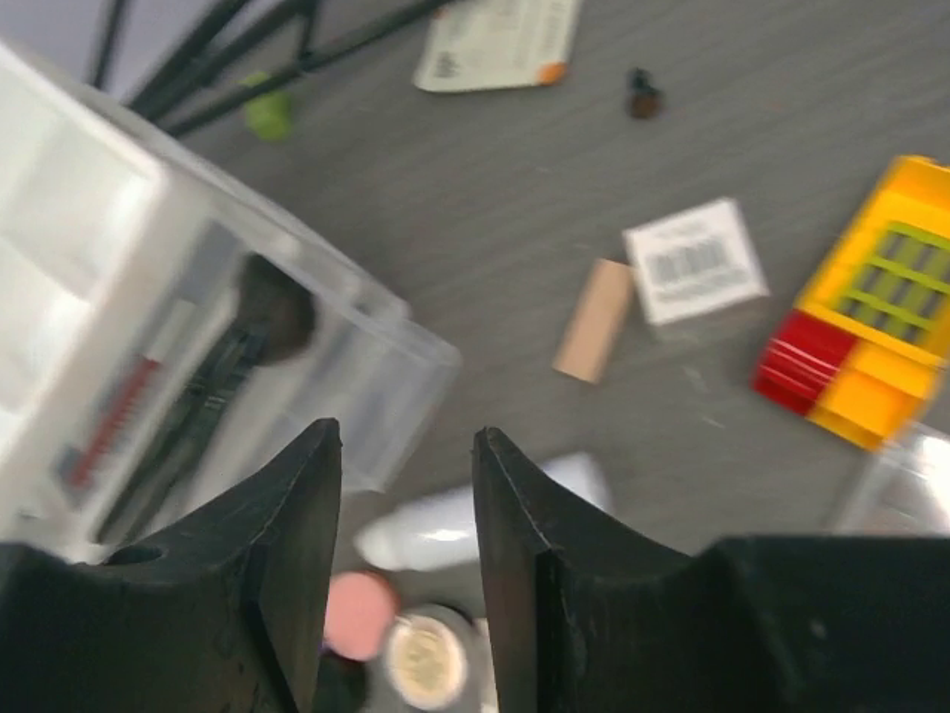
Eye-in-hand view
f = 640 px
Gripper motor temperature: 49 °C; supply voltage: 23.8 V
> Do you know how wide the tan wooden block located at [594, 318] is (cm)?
2.9 centimetres
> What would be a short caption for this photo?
Robot gripper above a cluttered grey table
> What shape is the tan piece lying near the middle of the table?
A flat rectangle
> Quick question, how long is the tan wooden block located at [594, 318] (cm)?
7.6 centimetres
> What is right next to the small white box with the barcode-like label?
A small tan rectangular block is right next to it.
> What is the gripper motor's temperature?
49 °C
